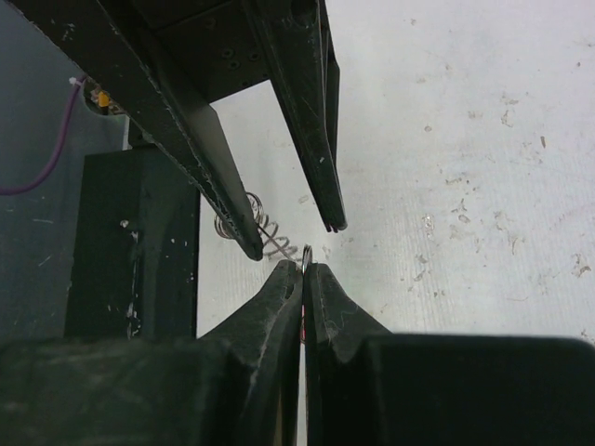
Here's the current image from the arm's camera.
Q1. please estimate depth for the point at x=222, y=241
[A] 9 in
[B] 16 in
A1. [B]

Q2. How far does the camera sit from the point at x=210, y=202?
[A] 6 in
[B] 19 in
[C] 11 in
[D] 35 in
A2. [A]

Q3. So which is further, the point at x=424, y=70 or the point at x=63, y=36?
[A] the point at x=424, y=70
[B] the point at x=63, y=36
A3. [A]

Q4. So how far away from us is the point at x=232, y=407 in this picture? Round it.
A4. 2 in

Q5. If I'm looking through this camera, how far away is the point at x=366, y=123?
[A] 10 in
[B] 17 in
[C] 28 in
[D] 6 in
A5. [B]

Q6. Between the point at x=222, y=241 and the point at x=210, y=202, how far is it?
[A] 10 in
[B] 7 in
[C] 5 in
[D] 3 in
A6. [A]

Q7. Compute the norm of the vector from the point at x=424, y=70 to the point at x=366, y=123.
[A] 5 in
[B] 3 in
A7. [B]

